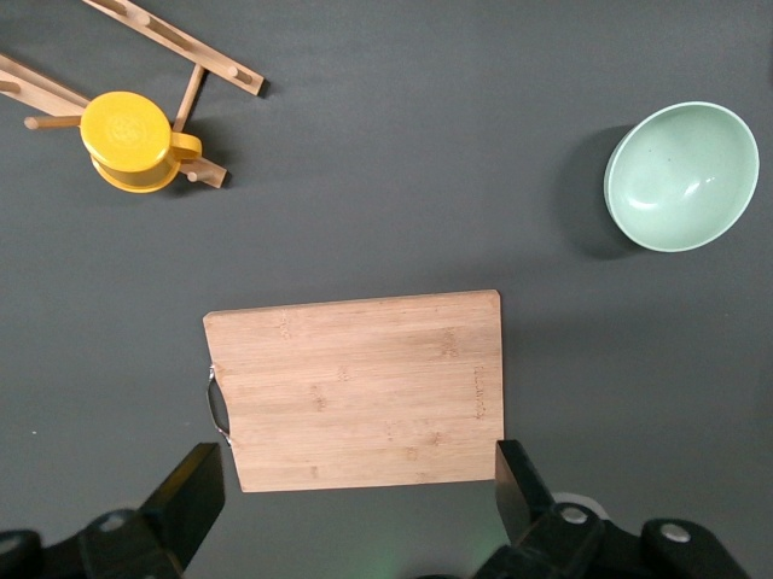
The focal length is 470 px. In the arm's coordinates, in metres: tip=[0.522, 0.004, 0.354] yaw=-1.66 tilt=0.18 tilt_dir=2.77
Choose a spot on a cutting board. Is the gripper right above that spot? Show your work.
Cutting board: pixel (364, 392)
Going straight down, the gripper lands at: (397, 266)
Error right in the picture ≈ -0.040 m
Error up in the picture ≈ -0.147 m
Picture right, in the arm's axes = (cos(yaw), sin(yaw)) = (cos(-1.66), sin(-1.66)) = (-0.089, -0.996)
Picture up, in the arm's axes = (-sin(yaw), cos(yaw)) = (0.996, -0.089)
Move = error right * picture right + error up * picture up = -0.040 * (-0.089, -0.996) + (-0.147) * (0.996, -0.089) = (-0.143, 0.053) m
Goal = tip + move = (0.522, 0.004) + (-0.143, 0.053) = (0.379, 0.057) m
Length of the move = sqrt((-0.143)^2 + 0.053^2) = 0.153 m
Lined up (within 0.02 m)? 0.153 >= 0.02, so no
